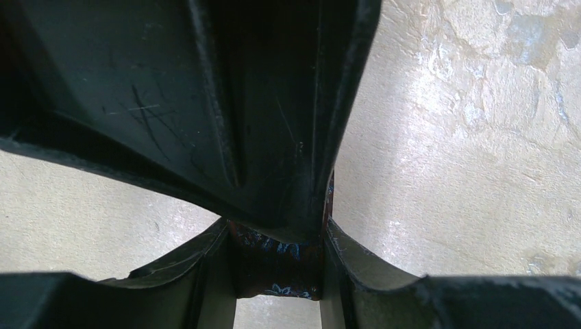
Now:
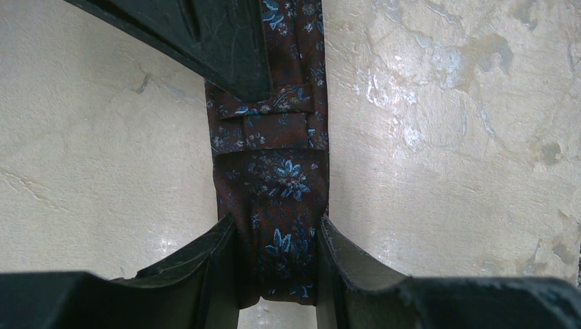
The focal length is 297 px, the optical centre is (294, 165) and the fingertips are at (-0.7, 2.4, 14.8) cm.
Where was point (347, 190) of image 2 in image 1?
[396, 166]
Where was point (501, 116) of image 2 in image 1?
[579, 101]
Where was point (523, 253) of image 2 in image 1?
[578, 252]
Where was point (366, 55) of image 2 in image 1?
[434, 19]
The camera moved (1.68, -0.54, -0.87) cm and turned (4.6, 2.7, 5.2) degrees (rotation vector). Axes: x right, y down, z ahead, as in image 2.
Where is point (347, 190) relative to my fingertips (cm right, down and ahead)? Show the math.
Match in image 1: (396, 166)
Lens distortion: small
Without the rotation = (396, 166) rotated by (-4.6, -2.7, -5.2) degrees = (382, 181)
Disparity in x = 382 - 347 = 35 px
Pixels from centre = 382 - 294 = 88 px
Depth = (focal length * move right - pixels from centre * move ahead) / disparity = (297 * 1.68 - 88 * (-0.87)) / 35 = (498.96 - (-76.56)) / 35 = 575.52 / 35 = 16.4 cm
Right of the camera = (x - centre x) * depth / focal length = (347 - 294) * 16.4 / 297 = 2.9 cm
Down from the camera = (y - centre y) * depth / focal length = (190 - 165) * 16.4 / 297 = 1.4 cm
From the fingertips = (right, down, depth) - fingertips = (2.9, 1.4, 16.4) - (-0.7, 2.4, 14.8) = (3.6, -1.0, 1.6) cm
Would closing now pinch that exact spot? no
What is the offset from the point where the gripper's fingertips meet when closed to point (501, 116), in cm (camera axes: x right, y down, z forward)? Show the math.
Match in image 1: (579, 101)
Lens distortion: small
Without the rotation = (579, 101) rotated by (-4.6, -2.7, -5.2) degrees = (543, 104)
Disparity in x = 543 - 501 = 42 px
Pixels from centre = 543 - 294 = 249 px
Depth = (focal length * move right - pixels from centre * move ahead) / disparity = (297 * 1.68 - 249 * (-0.87)) / 42 = (498.96 - (-216.63)) / 42 = 715.59 / 42 = 17.0 cm
Right of the camera ≈ 12.0 cm
Down from the camera ≈ -2.8 cm
From the fingertips = (right, down, depth) - fingertips = (12.0, -2.8, 17.0) - (-0.7, 2.4, 14.8) = (12.7, -5.2, 2.2) cm
Would closing now pinch that exact spot? no
